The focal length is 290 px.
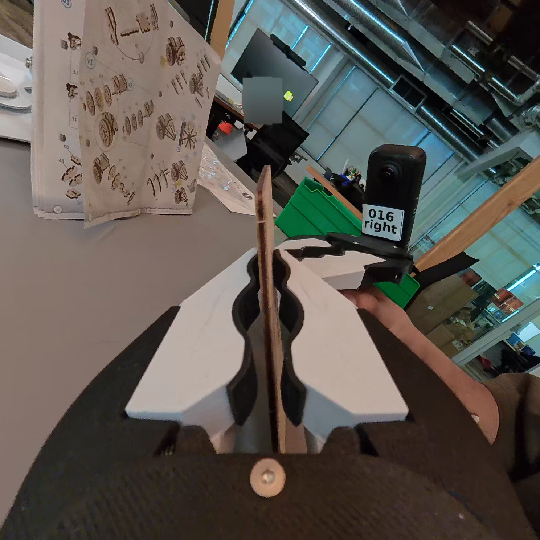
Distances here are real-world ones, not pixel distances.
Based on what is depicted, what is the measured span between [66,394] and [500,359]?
6.021 meters

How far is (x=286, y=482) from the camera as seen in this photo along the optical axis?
4.9 cm

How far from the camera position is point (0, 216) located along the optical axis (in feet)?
0.577

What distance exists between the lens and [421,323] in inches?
163.86

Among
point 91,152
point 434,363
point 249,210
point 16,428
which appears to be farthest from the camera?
point 249,210

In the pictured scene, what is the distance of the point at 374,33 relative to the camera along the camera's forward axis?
4.587 m

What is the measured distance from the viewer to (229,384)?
6.9cm

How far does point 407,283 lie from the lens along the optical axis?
1.649ft

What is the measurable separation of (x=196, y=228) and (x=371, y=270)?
0.213m

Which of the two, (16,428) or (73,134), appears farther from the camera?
(73,134)

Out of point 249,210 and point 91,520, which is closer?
point 91,520

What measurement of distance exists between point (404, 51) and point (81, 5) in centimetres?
569.8

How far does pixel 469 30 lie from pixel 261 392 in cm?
516.1

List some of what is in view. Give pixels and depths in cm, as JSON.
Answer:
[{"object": "open instruction booklet", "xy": [120, 99], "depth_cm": 20.6}, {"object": "sheet", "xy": [265, 216], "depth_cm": 9.8}, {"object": "green bin", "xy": [313, 209], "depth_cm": 53.9}]

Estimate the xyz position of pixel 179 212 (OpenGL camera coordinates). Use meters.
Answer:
(-0.100, 0.063, -0.330)

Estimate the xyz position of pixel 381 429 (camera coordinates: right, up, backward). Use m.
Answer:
(0.024, -0.034, -0.060)

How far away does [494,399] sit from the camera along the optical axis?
1.112 feet

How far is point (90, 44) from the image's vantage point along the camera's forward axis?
17.1cm
